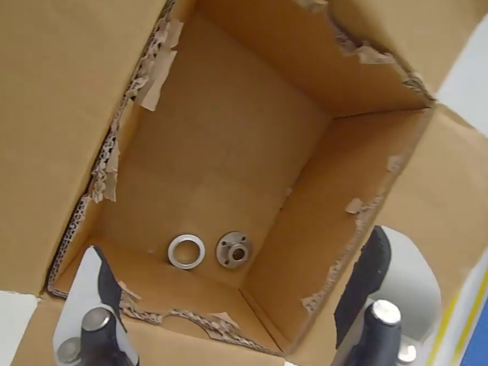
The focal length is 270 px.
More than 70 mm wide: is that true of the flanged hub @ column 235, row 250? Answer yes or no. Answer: No.
